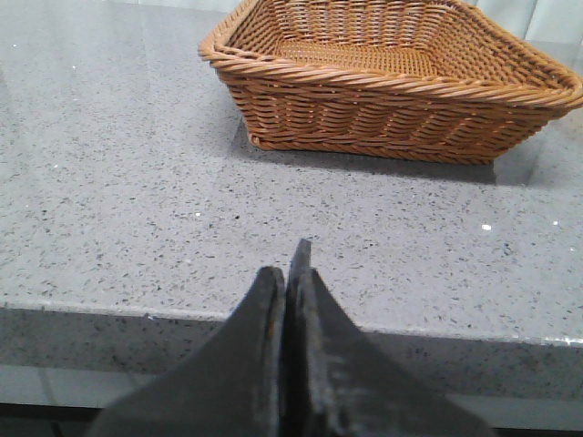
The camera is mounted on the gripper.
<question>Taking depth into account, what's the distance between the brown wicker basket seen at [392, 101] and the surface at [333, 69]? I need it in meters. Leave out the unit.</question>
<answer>0.039</answer>
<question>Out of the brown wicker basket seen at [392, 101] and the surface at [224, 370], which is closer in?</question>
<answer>surface at [224, 370]</answer>
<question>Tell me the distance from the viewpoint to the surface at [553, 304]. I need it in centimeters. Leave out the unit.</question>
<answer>20.2</answer>
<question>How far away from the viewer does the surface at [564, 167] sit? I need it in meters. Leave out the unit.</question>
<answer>0.325</answer>
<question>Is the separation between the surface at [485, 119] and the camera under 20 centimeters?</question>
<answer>no</answer>
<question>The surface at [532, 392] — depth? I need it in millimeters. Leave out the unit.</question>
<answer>195</answer>
